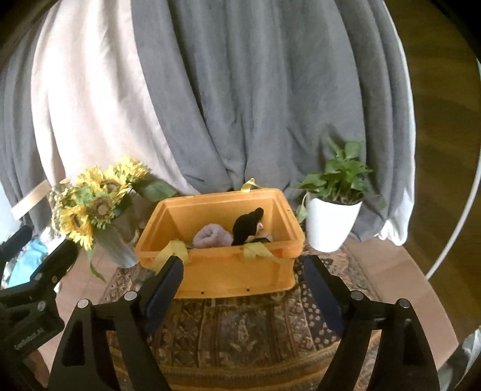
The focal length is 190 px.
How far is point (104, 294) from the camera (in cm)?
33.4
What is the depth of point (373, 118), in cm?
30.9
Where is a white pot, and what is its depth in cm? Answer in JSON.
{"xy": [331, 217], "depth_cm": 36.9}
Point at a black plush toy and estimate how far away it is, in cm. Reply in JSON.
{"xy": [246, 226], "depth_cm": 38.8}
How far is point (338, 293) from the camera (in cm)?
7.0
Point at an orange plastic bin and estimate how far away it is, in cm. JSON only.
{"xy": [234, 274], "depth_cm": 32.2}
